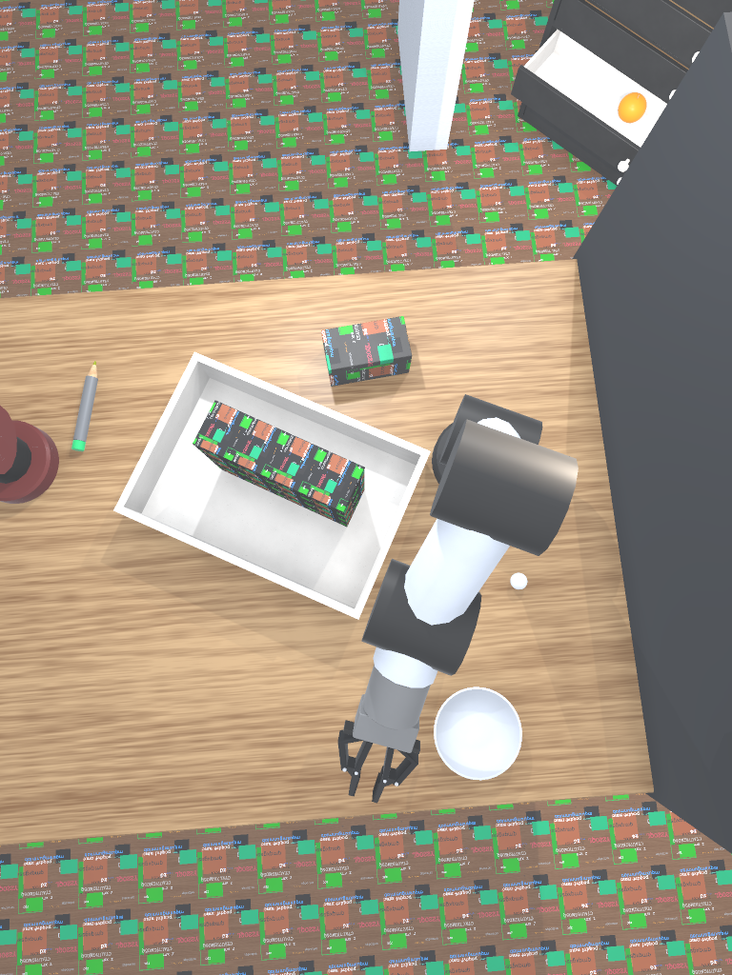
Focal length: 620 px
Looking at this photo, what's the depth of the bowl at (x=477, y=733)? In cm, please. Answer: About 89.6 centimeters
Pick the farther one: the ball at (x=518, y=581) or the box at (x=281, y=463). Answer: The ball
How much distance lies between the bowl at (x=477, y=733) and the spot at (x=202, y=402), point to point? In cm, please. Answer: About 65.3 centimeters
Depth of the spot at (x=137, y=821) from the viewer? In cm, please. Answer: About 87.9 centimeters
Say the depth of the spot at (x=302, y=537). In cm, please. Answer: About 94.6 centimeters
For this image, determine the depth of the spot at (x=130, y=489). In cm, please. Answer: About 88.5 centimeters
